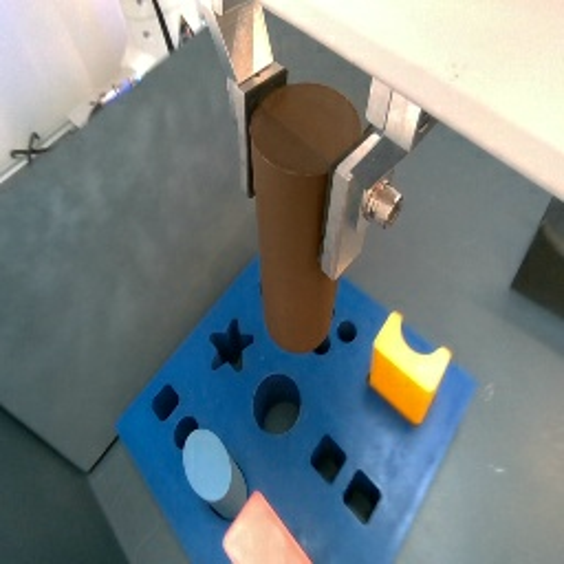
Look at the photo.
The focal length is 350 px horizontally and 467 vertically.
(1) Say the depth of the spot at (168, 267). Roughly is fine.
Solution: 39cm.
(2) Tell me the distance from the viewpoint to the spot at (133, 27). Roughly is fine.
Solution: 51cm.
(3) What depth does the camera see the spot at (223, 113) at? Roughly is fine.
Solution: 42cm.
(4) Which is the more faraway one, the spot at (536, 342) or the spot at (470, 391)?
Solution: The spot at (536, 342).
